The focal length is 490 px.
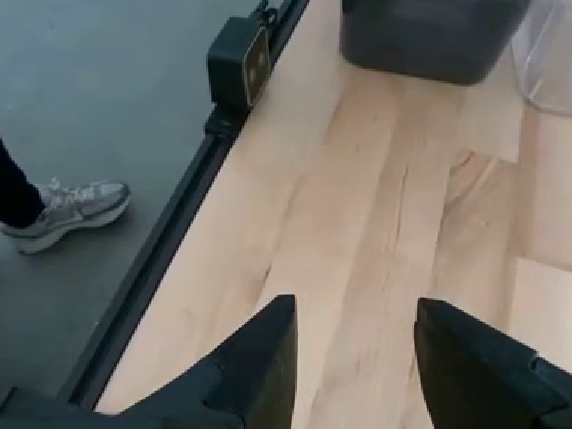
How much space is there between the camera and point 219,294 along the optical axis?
0.924 feet

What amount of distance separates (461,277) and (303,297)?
0.098m

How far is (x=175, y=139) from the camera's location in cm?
140.8

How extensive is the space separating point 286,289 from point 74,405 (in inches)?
4.84

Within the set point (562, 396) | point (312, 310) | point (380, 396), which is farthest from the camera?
point (312, 310)

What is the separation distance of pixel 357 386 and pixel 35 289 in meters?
1.096

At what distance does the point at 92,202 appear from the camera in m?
1.204

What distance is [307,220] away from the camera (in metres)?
0.311

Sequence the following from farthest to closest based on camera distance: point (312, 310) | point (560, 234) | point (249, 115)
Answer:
point (249, 115) > point (560, 234) > point (312, 310)

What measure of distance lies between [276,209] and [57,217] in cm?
101.0

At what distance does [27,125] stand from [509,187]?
141.5 centimetres

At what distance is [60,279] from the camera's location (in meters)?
1.174

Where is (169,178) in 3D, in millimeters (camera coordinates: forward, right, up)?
(1337, -310, 96)

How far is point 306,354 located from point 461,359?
19.4 centimetres

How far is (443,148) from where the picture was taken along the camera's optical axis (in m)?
0.348

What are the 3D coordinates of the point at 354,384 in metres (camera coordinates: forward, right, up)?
(0.256, 0.037, -0.091)

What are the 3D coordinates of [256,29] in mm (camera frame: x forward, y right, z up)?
(329, -19, 122)

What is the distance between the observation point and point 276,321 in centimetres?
9.0

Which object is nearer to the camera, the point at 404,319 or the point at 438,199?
the point at 404,319

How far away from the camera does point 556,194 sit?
1.076ft

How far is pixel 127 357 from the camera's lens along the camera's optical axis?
0.856ft

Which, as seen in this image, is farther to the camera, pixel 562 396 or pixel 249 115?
pixel 249 115

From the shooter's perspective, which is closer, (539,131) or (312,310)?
(312,310)
